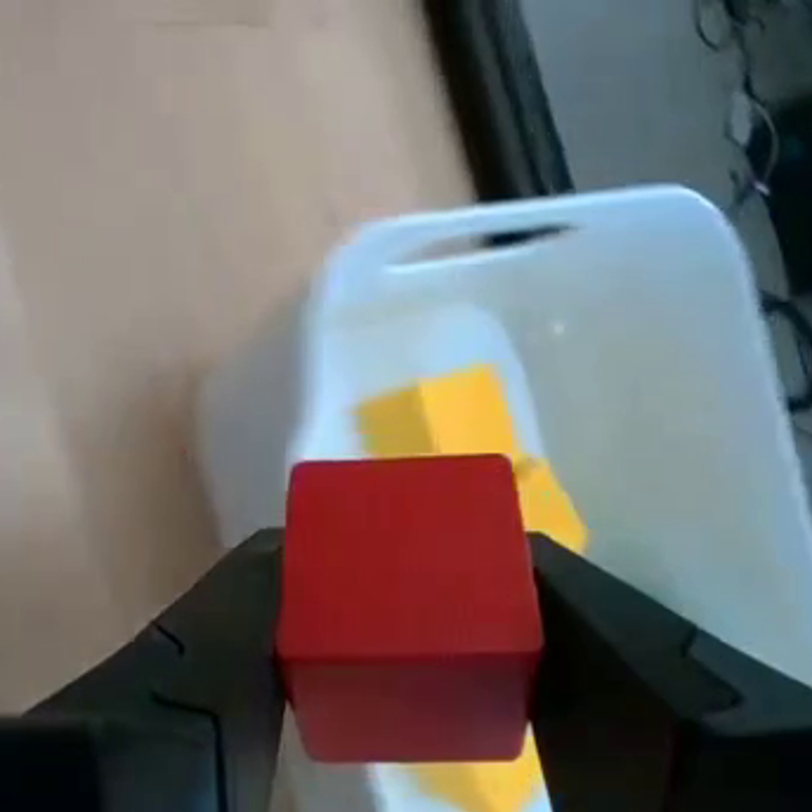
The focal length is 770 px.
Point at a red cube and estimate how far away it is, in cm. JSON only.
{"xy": [411, 600], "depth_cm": 8.8}
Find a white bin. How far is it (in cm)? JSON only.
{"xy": [702, 449], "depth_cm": 21.1}
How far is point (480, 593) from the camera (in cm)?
8.8
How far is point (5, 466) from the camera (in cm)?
17.7
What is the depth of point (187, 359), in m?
0.204
